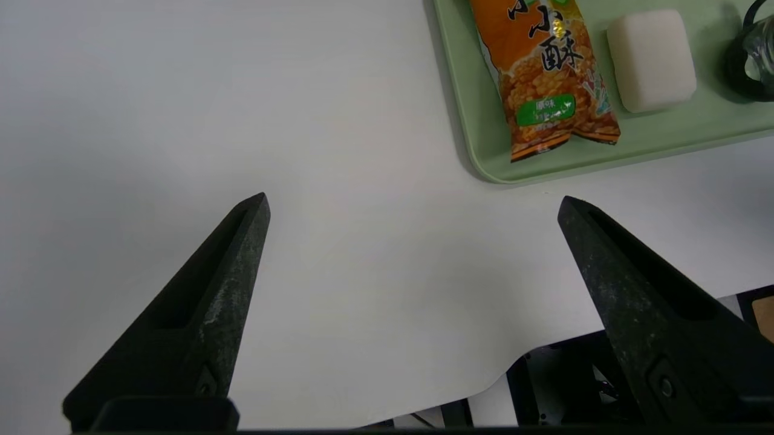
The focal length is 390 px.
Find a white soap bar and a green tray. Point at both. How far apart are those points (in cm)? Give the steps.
White soap bar: at (646, 34), depth: about 33.8 cm
Green tray: at (716, 121), depth: about 36.9 cm
Offset across the image: about 11.2 cm
Depth offset = 36.9 - 33.8 = 3.1 cm
Distance = sqrt(offset across the image^2 + depth offset^2) = sqrt(11.2^2 + 3.1^2) = 11.6 cm
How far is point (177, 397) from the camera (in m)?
0.061
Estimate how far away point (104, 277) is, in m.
0.296
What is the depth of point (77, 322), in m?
0.291
